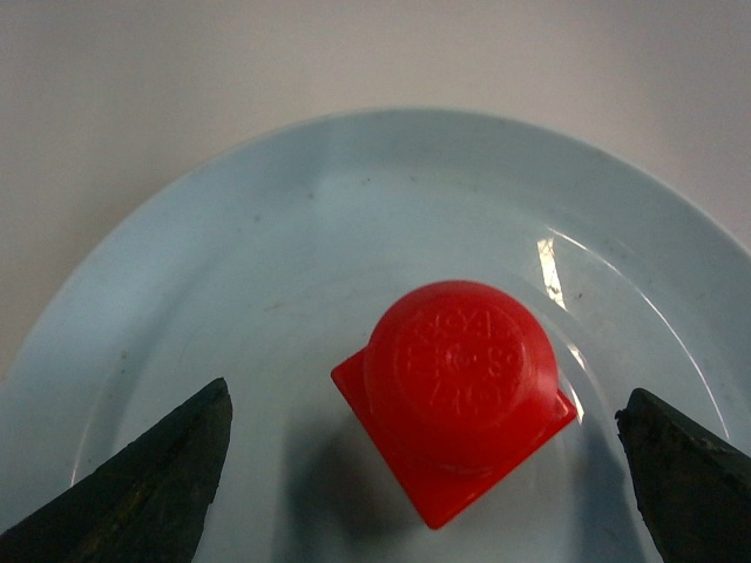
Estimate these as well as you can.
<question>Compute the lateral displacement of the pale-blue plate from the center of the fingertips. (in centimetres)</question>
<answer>left by 5.1 cm</answer>
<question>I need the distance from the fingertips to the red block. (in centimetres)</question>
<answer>roughly 2.9 cm</answer>
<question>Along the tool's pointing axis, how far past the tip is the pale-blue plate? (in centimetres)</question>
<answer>roughly 4.0 cm</answer>
